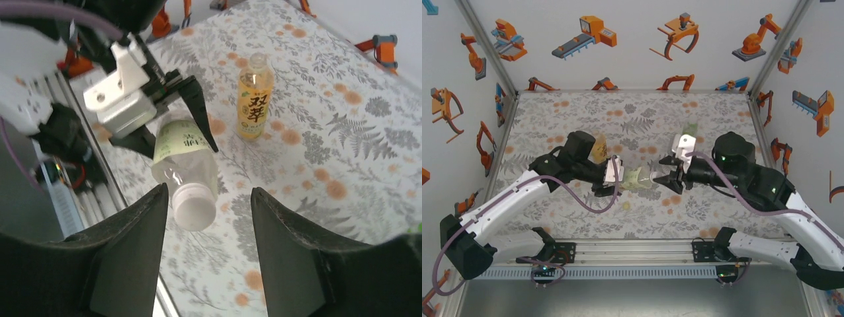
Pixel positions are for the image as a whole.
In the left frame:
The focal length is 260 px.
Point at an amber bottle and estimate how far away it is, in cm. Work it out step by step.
Position in the image: (256, 99)
Opposite edges: (238, 95), (270, 97)
Size in pixels = √((270 - 238)² + (97 - 95)²) = 32 px
Real size ≈ 5.8 cm
Depth = focal length · real size / size in pixels = 260 · 5.8 / 32 = 47.1 cm
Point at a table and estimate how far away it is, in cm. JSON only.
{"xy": [343, 132], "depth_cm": 58.1}
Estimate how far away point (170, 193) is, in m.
0.202
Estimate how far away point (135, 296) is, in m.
0.086
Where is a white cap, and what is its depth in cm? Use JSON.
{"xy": [193, 204], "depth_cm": 17.7}
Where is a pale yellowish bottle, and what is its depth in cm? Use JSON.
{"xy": [181, 149], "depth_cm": 21.7}
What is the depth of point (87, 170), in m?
0.570
